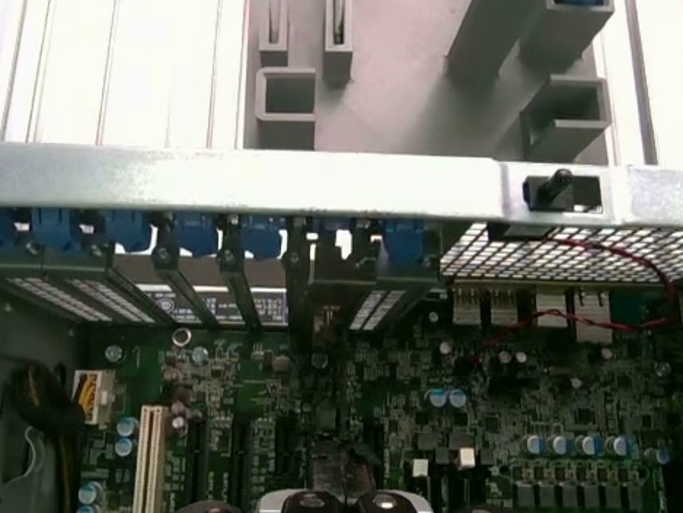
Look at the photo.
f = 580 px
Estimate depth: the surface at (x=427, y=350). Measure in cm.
About 28.3 cm.
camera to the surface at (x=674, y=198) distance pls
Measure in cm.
About 14.7 cm.
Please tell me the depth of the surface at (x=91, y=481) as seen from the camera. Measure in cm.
About 25.1 cm.
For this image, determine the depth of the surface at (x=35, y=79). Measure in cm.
About 33.2 cm.
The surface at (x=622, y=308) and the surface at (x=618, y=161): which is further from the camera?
The surface at (x=618, y=161).
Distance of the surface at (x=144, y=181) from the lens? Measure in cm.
About 13.8 cm.
